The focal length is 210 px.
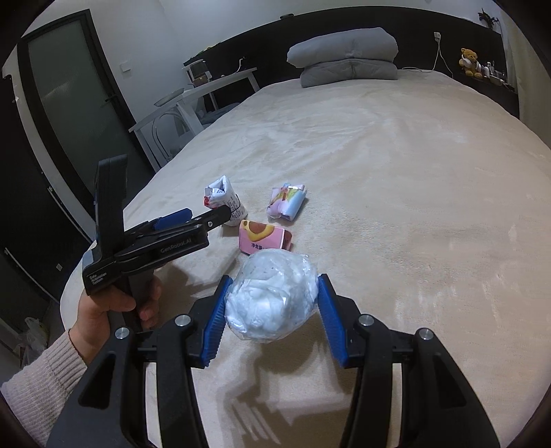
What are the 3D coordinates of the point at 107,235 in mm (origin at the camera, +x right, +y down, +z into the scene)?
(-138, 6, 137)

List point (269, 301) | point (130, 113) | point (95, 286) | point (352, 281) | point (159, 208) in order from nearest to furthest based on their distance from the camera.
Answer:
point (269, 301) → point (95, 286) → point (352, 281) → point (159, 208) → point (130, 113)

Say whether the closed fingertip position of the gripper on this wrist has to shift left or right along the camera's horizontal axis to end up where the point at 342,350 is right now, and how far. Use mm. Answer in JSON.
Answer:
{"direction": "right", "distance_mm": 25}

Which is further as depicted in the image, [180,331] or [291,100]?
[291,100]

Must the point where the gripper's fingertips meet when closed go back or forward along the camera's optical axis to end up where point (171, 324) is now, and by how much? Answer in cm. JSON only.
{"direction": "back", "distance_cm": 5.7}

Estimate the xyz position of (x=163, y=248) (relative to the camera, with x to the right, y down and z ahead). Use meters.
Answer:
(-0.089, 0.017, 0.157)

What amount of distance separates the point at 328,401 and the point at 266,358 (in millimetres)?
65

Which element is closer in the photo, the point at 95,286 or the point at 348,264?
the point at 95,286

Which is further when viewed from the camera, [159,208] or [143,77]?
[143,77]

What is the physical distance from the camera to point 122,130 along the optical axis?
1.130 meters

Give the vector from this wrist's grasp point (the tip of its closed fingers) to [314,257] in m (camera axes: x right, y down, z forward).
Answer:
(0.043, -0.005, 0.092)

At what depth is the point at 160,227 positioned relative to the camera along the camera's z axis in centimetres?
24.3

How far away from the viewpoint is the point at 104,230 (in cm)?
13.5

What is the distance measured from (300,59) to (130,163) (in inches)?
53.53

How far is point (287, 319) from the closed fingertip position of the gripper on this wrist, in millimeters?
40

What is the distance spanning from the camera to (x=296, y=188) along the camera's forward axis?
0.263m

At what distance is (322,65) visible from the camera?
95.8 centimetres

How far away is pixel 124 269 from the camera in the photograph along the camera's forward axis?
0.138 metres

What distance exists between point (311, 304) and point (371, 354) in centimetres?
5.0

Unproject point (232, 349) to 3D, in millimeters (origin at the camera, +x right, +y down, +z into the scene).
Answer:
(-37, 111, 170)

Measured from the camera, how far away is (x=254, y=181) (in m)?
0.361

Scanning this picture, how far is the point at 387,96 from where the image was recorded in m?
0.558

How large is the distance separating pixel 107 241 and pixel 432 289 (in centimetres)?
28.7

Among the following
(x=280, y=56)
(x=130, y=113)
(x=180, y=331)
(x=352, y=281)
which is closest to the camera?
(x=180, y=331)

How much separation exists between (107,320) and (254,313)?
0.170m

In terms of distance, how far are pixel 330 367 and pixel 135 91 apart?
6.287ft

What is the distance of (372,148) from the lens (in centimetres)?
32.0
